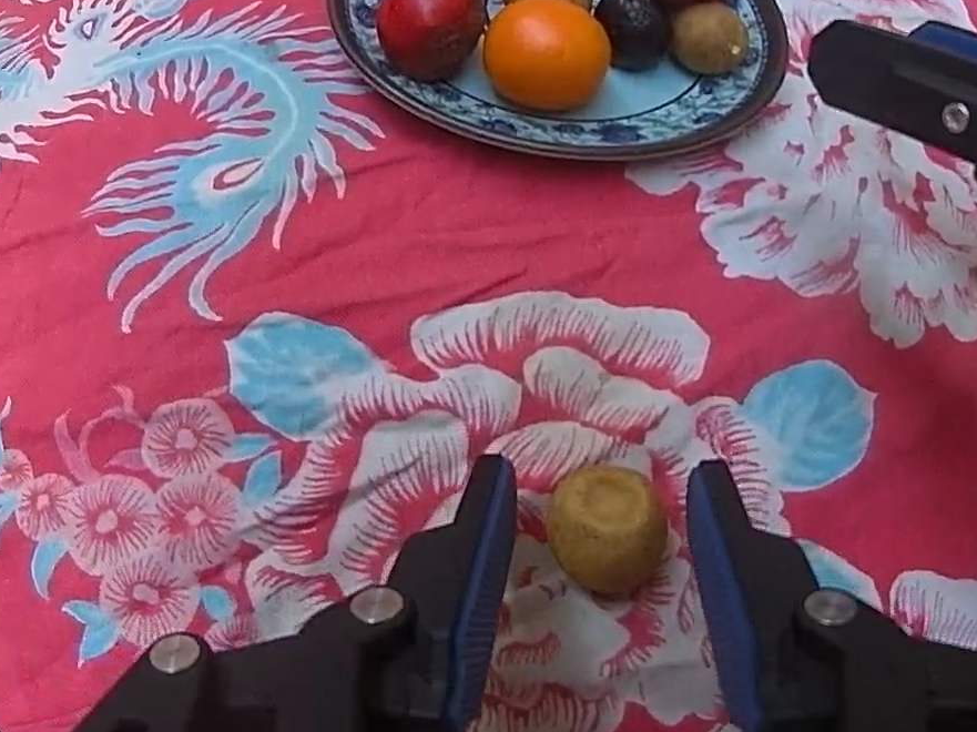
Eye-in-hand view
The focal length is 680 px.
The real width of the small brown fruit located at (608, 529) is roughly 0.9 inches.
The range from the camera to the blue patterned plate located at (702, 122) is 7.4 inches.
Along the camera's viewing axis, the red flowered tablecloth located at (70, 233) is 5.6 inches out.
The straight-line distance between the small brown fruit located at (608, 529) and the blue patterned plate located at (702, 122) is 4.7 inches.
